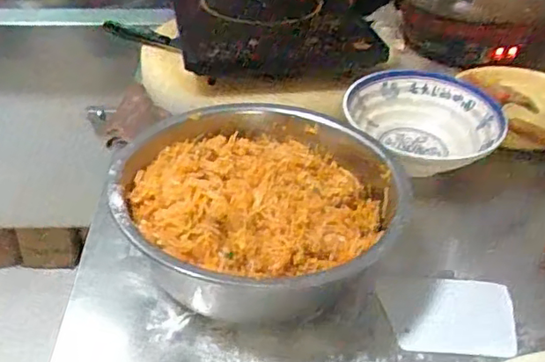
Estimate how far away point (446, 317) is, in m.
0.571
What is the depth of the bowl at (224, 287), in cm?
61.0
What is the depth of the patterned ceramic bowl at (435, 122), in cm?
76.7
